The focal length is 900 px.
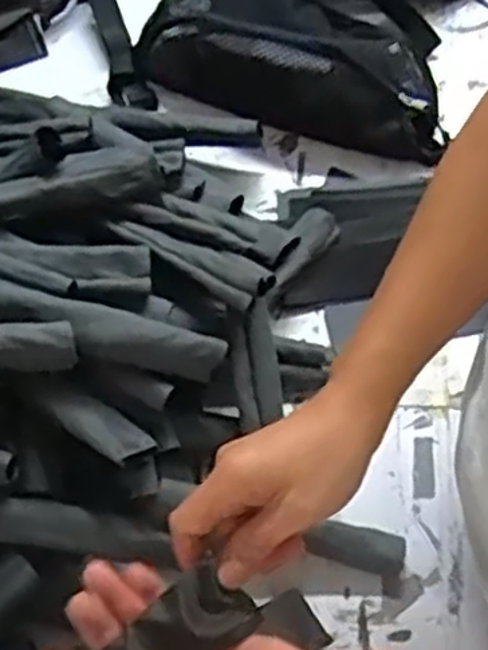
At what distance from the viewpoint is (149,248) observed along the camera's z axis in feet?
2.206

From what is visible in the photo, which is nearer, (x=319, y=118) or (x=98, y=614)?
(x=98, y=614)

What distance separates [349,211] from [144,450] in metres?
0.286

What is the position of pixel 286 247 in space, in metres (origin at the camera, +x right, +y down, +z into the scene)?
(0.036, -0.065, 0.762)

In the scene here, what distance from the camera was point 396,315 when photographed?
0.492 meters

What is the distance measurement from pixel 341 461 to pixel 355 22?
0.555m

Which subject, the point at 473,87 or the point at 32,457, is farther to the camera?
the point at 473,87

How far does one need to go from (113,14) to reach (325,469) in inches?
24.39

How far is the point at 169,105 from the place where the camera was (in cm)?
87.2

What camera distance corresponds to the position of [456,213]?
1.611ft

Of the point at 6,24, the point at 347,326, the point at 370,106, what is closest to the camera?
the point at 347,326

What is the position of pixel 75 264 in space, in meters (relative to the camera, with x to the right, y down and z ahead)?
(-0.120, -0.043, 0.655)

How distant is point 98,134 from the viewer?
78.6 cm

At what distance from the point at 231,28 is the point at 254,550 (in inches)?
22.36

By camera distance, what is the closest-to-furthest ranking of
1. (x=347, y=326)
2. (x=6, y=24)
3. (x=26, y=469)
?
(x=26, y=469) < (x=347, y=326) < (x=6, y=24)

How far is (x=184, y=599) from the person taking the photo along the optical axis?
47.3cm

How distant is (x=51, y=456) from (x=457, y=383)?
32.5cm

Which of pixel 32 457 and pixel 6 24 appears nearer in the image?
pixel 32 457

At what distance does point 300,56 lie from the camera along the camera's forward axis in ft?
2.863

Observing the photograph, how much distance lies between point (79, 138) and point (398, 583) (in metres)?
0.453

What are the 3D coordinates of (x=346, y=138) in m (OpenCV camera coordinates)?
(0.097, -0.175, 0.853)

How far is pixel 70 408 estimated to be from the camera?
0.639 m

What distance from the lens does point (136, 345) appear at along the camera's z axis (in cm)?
63.8
